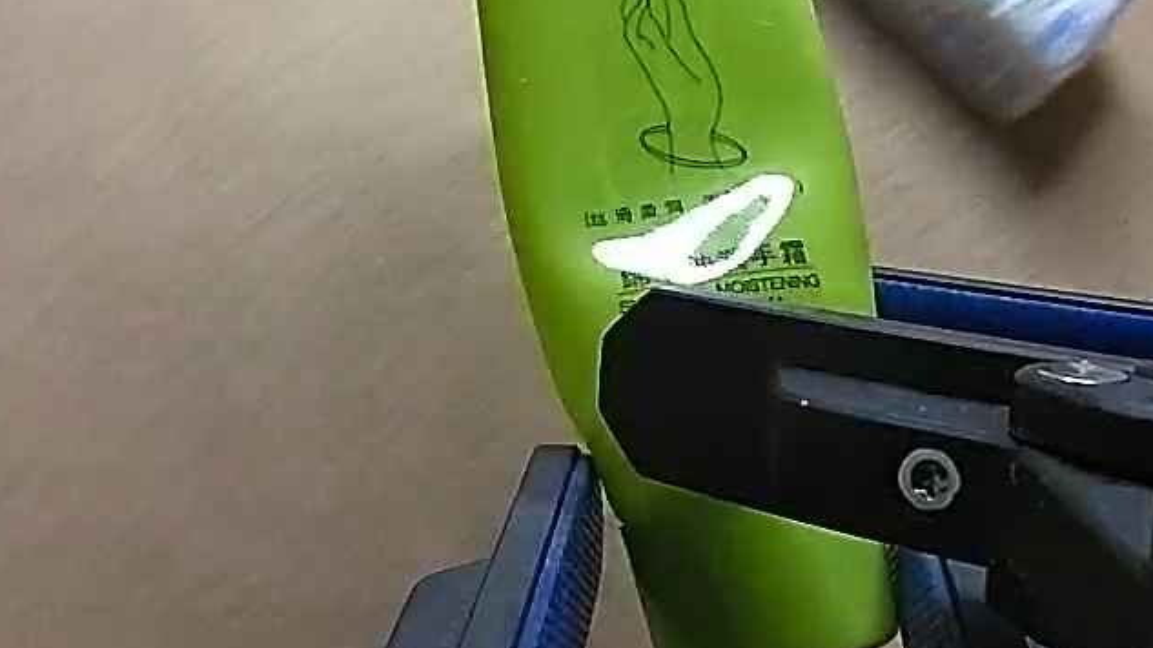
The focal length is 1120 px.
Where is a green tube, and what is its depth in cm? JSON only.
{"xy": [662, 97], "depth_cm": 13.1}
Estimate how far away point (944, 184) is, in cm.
24.5
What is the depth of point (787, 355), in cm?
9.8
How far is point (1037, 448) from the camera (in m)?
0.075
